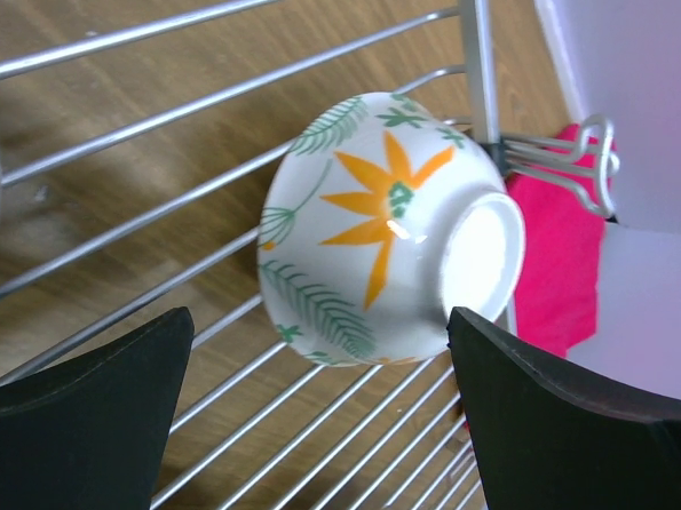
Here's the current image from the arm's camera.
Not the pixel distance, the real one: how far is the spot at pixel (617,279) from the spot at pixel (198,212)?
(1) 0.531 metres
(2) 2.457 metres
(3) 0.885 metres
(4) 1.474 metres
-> 1
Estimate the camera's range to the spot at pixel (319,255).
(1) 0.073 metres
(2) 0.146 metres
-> 2
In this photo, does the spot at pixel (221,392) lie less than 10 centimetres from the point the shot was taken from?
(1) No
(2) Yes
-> 1
